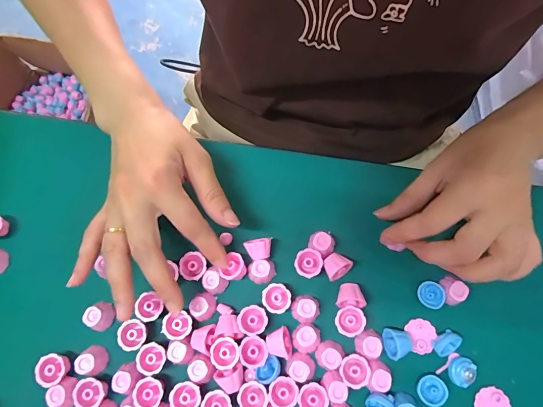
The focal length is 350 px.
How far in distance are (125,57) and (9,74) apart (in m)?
0.749

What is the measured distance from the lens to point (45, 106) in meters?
0.826

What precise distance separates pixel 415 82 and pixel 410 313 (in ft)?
0.585

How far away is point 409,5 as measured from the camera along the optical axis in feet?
0.640

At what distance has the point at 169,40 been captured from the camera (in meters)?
1.196

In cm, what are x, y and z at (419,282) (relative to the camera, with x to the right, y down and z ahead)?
(11.1, 5.9, 26.1)

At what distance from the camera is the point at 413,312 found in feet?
0.849

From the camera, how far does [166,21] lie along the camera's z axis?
1.214 meters

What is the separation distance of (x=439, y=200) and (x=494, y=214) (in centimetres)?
3.3

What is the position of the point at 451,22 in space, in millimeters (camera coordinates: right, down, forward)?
(104, -104, 200)

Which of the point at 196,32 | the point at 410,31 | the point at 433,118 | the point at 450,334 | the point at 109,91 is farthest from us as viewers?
the point at 196,32

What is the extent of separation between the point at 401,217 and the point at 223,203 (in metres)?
0.129

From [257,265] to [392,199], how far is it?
116mm

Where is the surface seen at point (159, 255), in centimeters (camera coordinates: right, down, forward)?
(-7.2, 3.3, 22.9)

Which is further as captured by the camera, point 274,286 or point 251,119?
point 251,119

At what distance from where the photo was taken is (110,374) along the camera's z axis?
0.262 m

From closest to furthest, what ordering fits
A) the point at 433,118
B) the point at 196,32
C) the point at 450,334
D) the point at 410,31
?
the point at 410,31
the point at 450,334
the point at 433,118
the point at 196,32

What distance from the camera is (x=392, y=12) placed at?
0.663 feet

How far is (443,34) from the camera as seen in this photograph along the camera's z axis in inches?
8.25

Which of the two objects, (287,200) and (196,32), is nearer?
(287,200)

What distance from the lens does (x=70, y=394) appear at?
25.0 centimetres

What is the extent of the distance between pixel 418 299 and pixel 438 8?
0.191 m

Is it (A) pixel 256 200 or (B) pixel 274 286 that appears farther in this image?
(A) pixel 256 200
